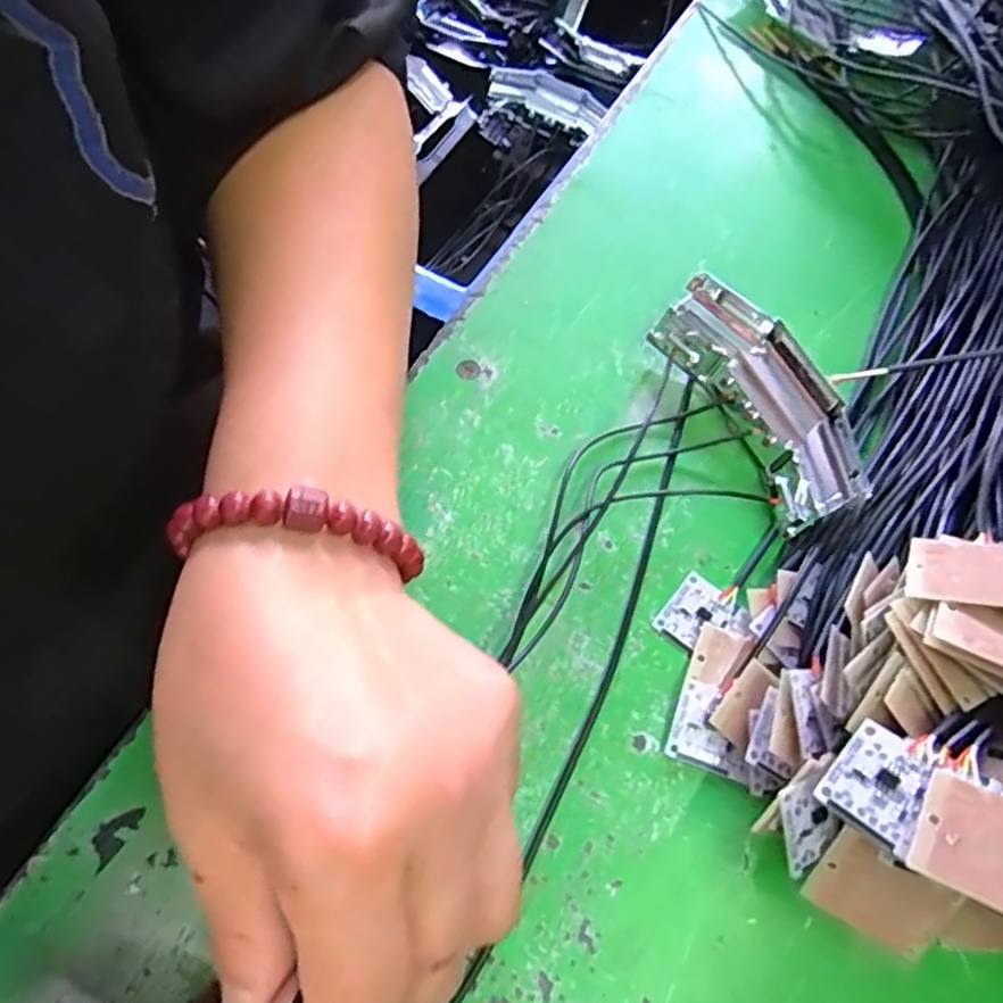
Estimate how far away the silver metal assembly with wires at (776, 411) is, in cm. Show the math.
Opposite edges: (689, 281), (851, 504)
Real size ≈ 10.2 cm
Apparent size = √((851 − 689)² + (504 − 281)²) = 276 px
Focal length ≈ 740 px
Distance from the camera = focal length × real size / apparent size = 740 × 10.2 / 276 = 27.3 cm
